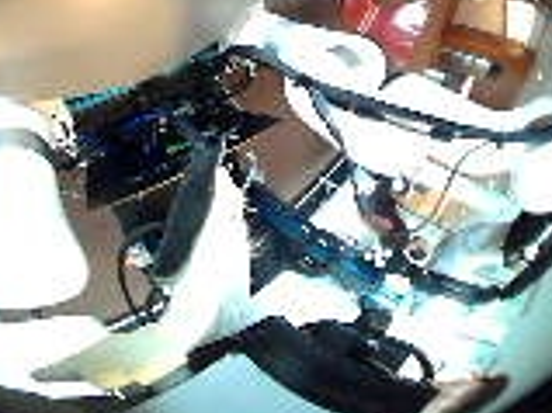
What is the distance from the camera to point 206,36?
1.168ft

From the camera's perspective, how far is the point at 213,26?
0.348 meters

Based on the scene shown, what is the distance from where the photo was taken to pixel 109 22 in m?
0.245

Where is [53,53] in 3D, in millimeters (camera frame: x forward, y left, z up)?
(234, 281, 137)

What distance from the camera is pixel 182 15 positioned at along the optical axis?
299 millimetres

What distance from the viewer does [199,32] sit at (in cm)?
34.2

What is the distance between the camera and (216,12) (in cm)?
33.1

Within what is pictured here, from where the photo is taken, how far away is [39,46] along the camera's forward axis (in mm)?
217

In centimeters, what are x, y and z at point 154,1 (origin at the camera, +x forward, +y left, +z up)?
(25.7, 17.0, 24.6)

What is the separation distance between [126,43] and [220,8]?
0.540 ft

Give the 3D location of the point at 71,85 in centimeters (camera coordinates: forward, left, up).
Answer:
(28.3, 27.6, 11.7)

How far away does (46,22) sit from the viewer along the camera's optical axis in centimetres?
19.8

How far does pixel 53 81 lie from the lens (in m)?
0.263

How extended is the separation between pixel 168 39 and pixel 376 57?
31.9 cm
